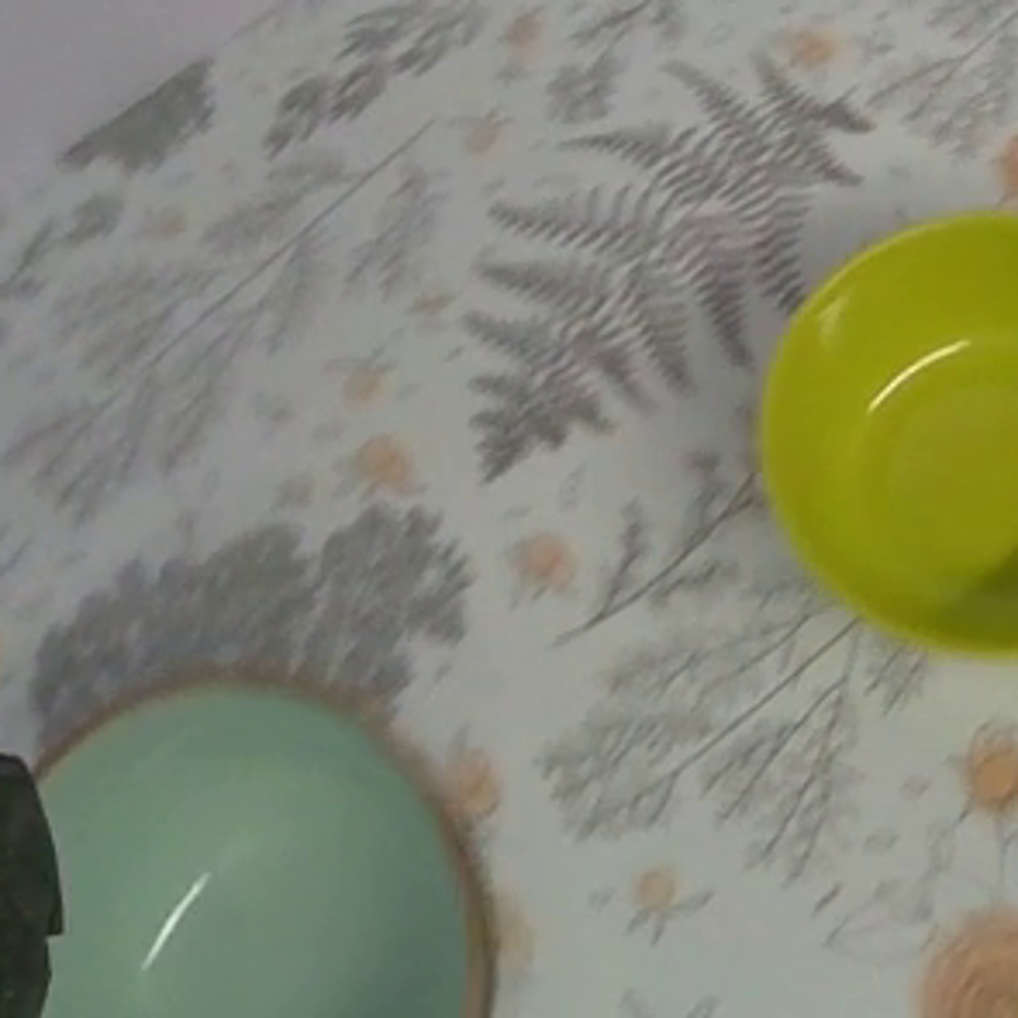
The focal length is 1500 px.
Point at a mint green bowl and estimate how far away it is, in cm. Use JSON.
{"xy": [274, 971], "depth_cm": 34.2}
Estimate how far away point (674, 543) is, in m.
0.409
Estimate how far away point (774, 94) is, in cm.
46.7
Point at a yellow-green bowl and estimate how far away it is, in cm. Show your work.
Location: (995, 412)
Edges: (1000, 215), (1000, 653)
Span in the image = 653 - 215 = 438 px
Real span ≈ 10.8 cm
Depth = focal length * real span / span in the image = 1500 * 10.8 / 438 = 37.0 cm
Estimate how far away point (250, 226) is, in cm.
47.9
